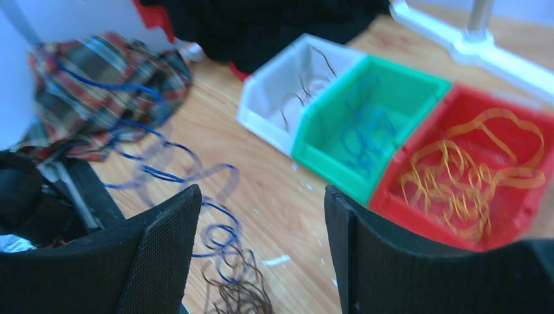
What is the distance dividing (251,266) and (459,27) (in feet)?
1.828

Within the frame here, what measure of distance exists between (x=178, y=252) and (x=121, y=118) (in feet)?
1.601

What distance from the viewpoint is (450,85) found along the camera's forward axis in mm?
336

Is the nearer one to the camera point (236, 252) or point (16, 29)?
point (236, 252)

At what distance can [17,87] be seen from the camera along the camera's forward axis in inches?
21.97

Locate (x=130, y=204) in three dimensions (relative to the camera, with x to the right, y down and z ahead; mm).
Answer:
(-226, 77, 438)

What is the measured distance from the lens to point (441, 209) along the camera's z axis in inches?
12.82

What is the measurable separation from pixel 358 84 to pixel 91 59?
1.514 ft

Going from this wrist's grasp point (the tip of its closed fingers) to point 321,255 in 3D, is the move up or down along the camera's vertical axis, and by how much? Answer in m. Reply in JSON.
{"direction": "down", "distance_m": 0.097}

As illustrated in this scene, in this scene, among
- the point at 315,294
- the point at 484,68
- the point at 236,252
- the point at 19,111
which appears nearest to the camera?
the point at 315,294

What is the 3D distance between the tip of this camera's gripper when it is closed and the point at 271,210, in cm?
23.4

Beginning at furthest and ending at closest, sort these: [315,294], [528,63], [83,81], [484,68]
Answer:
[83,81], [484,68], [528,63], [315,294]

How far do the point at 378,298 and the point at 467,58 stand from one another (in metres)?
0.512

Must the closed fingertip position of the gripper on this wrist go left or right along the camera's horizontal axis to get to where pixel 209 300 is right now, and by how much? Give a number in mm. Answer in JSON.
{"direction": "left", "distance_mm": 70}

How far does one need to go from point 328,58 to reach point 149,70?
32.3 cm

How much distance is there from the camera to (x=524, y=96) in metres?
0.398

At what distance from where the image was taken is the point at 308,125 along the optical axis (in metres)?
0.361

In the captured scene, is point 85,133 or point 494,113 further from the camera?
point 85,133

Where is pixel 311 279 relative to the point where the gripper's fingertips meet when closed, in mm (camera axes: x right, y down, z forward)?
(48, 120, 165)

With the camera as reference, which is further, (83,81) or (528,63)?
(83,81)

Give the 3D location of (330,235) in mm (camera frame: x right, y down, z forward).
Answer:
(26, 37, 130)

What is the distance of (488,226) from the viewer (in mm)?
299

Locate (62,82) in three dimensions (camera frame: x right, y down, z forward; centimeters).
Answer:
(-37.5, -13.0, 49.1)

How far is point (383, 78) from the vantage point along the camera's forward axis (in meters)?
0.399

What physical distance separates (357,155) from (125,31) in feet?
1.910

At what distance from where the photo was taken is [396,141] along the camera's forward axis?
30.5cm

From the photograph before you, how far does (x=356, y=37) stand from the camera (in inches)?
22.36
